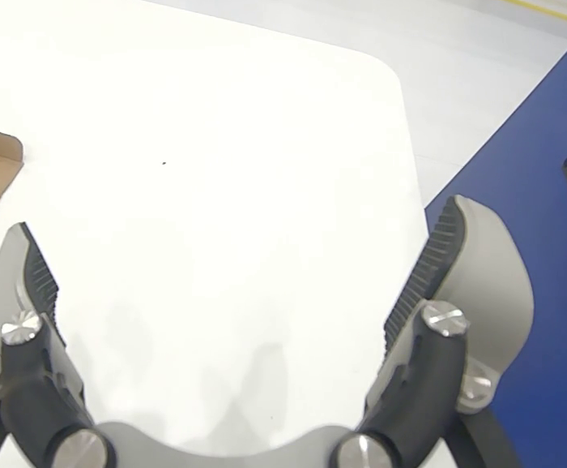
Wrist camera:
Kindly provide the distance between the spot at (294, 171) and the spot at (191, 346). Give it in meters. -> 0.180 m
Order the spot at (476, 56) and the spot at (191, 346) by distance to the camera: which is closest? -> The spot at (191, 346)
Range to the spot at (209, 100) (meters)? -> 0.372 m
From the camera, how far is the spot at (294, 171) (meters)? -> 0.353 m
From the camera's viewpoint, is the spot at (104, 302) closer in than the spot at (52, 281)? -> No
